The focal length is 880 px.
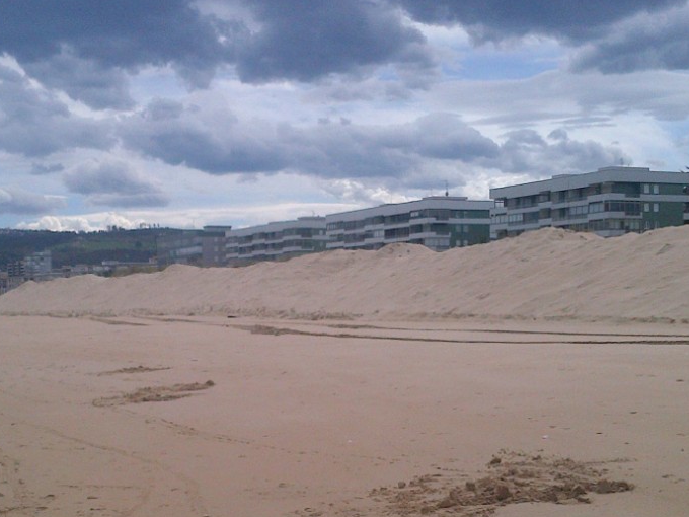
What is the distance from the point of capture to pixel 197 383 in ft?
46.0

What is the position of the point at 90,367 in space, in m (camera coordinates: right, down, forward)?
(-5.21, 2.23, 17.52)

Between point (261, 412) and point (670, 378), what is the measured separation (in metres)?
5.45

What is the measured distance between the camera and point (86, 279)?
7126 centimetres

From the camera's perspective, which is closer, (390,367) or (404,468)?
(404,468)

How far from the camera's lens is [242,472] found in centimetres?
792

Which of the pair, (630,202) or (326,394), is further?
(630,202)

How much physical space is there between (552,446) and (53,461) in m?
4.97

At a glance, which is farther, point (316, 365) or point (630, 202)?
point (630, 202)

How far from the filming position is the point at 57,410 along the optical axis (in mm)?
11980

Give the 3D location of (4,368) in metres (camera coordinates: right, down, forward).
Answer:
(-7.17, 2.30, 17.78)

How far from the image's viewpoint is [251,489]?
24.1 feet

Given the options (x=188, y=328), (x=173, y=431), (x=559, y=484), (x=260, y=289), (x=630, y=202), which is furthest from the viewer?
(x=630, y=202)

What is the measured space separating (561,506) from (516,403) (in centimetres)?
442

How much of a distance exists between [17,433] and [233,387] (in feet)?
12.7

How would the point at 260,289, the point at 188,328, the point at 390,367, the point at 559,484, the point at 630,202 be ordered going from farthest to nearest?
the point at 630,202 > the point at 260,289 > the point at 188,328 > the point at 390,367 > the point at 559,484

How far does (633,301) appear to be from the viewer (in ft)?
88.9

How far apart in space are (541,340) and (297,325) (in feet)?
43.2

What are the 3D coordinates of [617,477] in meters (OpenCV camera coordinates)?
(2.18, 1.78, 7.21)

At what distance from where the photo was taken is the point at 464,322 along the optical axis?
29.7 metres

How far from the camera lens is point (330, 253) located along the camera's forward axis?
184 ft

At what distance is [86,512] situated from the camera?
6732 mm

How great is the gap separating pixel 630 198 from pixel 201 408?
7150cm
